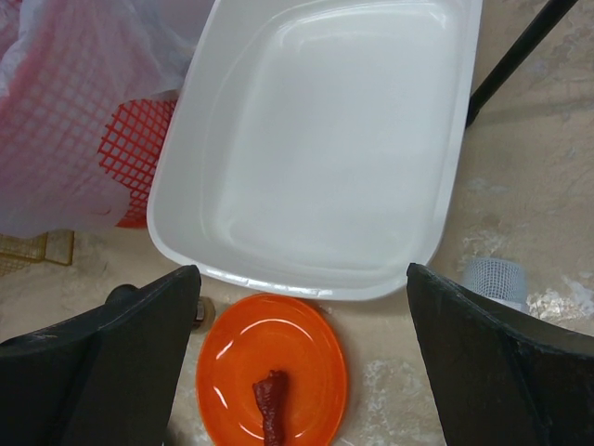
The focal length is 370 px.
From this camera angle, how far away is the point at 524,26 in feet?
1.103

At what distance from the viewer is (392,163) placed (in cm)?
35.1

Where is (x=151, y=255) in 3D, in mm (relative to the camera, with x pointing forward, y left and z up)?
(443, 186, -32)

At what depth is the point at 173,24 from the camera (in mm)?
529

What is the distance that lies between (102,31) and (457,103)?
0.912ft

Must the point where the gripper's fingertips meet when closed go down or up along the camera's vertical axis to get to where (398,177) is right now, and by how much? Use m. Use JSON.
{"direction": "up", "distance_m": 0.067}

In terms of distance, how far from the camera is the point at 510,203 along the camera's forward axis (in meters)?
0.301

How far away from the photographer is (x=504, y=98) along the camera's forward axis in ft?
1.074

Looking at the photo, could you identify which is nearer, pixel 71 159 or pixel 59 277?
pixel 71 159

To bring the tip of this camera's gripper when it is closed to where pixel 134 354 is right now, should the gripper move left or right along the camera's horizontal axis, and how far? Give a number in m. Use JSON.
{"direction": "left", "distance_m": 0.043}

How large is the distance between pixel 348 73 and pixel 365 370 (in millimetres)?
304

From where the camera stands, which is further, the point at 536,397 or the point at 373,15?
the point at 373,15

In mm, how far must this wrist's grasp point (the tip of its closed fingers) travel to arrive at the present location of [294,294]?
124

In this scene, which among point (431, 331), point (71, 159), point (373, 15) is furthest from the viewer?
point (373, 15)

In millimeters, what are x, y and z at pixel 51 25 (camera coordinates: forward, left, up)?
(245, 171, 138)

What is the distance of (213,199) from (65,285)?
259 millimetres

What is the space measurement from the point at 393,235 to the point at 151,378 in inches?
10.22

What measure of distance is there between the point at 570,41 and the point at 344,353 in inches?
13.36

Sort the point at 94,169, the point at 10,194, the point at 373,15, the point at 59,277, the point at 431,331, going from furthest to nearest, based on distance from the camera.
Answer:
1. the point at 59,277
2. the point at 373,15
3. the point at 94,169
4. the point at 10,194
5. the point at 431,331

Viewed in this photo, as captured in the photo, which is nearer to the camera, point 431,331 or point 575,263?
point 431,331

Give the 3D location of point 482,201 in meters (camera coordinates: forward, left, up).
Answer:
(0.311, -0.152, 0.024)

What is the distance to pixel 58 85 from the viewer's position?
26.0 cm

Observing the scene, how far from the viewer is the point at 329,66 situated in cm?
41.3

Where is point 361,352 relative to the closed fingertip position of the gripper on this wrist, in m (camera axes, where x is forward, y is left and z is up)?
(0.166, -0.051, -0.089)

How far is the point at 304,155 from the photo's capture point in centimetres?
39.2

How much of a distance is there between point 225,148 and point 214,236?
0.105m

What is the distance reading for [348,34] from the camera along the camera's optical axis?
414 millimetres
